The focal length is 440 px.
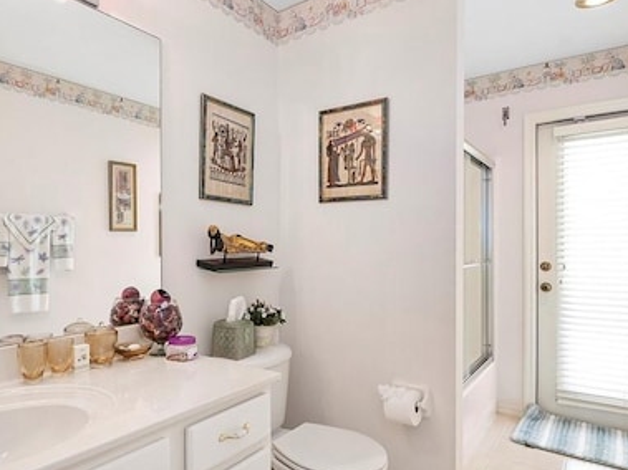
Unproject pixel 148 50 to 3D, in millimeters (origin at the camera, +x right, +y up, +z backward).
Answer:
(-629, 684, -1665)

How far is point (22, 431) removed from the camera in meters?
1.01

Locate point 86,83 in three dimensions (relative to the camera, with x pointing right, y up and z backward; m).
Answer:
(-0.77, 0.50, -1.46)

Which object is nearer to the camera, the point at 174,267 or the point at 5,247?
the point at 5,247

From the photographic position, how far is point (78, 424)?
100 cm

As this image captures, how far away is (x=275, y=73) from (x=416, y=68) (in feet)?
2.46

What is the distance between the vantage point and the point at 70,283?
1.35 m

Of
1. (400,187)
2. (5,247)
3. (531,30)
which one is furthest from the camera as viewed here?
(531,30)

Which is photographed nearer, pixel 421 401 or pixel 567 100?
pixel 421 401

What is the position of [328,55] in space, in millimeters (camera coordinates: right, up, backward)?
(54, 856, -2254)

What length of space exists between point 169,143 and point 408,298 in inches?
47.2

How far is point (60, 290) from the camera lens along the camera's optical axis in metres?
1.32

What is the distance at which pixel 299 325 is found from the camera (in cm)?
226

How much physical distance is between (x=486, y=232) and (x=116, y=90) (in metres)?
2.49

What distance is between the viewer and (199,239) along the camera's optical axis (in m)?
1.86

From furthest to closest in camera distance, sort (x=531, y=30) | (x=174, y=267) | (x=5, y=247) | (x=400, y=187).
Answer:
1. (x=531, y=30)
2. (x=400, y=187)
3. (x=174, y=267)
4. (x=5, y=247)

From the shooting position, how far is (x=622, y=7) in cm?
259

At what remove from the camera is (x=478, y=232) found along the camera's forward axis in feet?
9.63

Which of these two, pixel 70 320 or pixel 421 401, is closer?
pixel 70 320

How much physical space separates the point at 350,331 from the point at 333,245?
42 cm

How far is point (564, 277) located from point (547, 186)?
622mm

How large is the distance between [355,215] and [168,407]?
1.34 metres

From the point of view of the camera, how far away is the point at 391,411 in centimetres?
187
